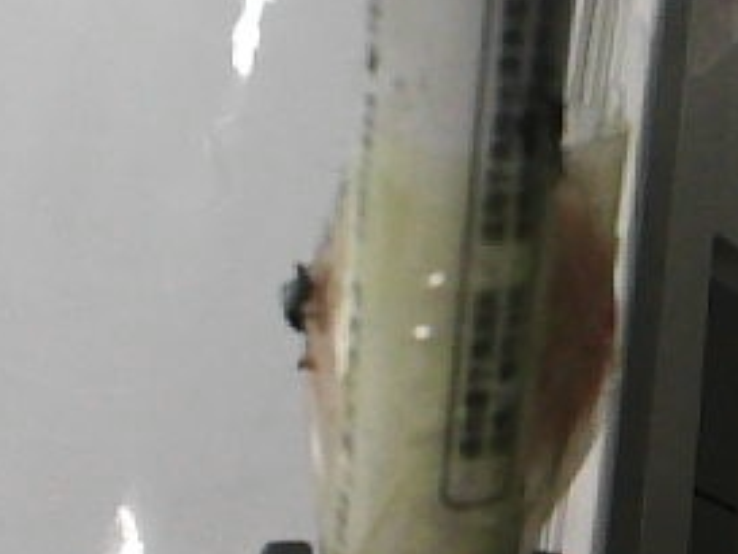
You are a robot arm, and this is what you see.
From the camera, how far is the point at column 628, row 387?

0.291 metres

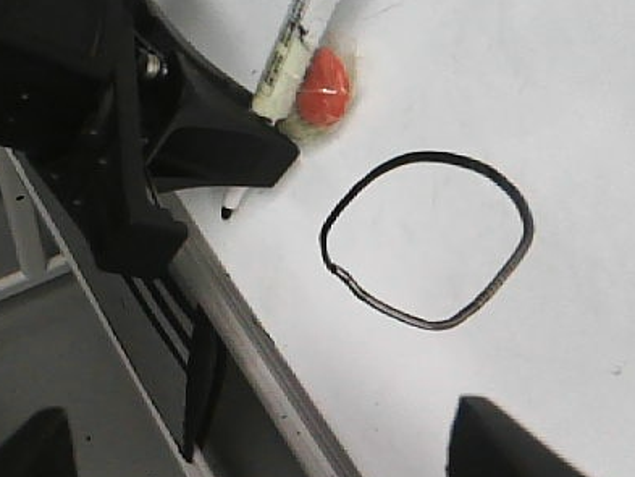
From the camera, how far is the point at column 100, row 427?

1.198 metres

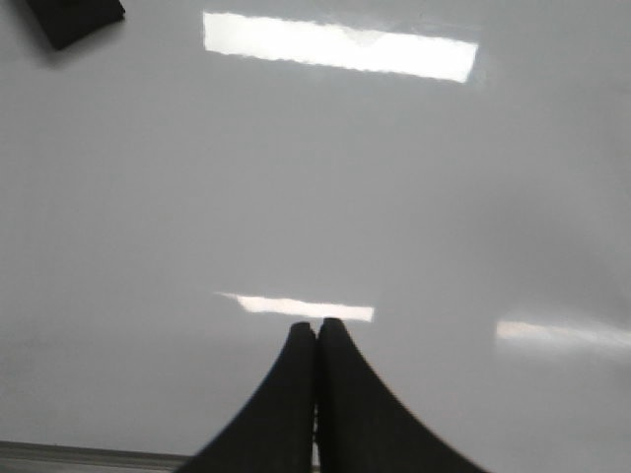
From the camera, how far is the point at column 84, row 161?

0.311 metres

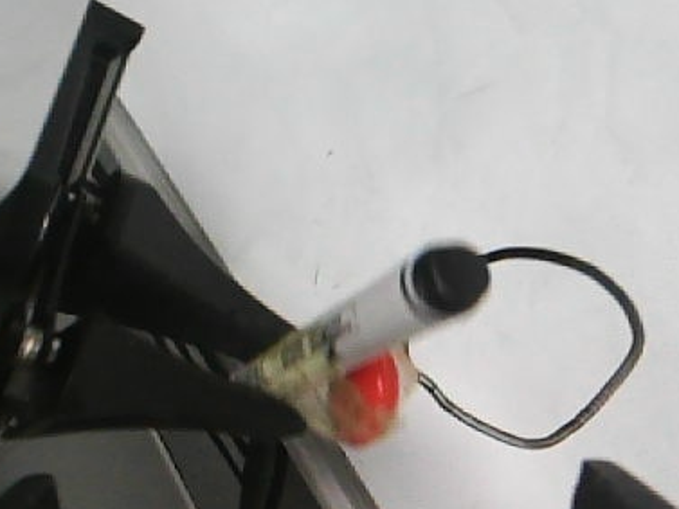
From the camera, how far is the point at column 566, row 112?

0.267 metres

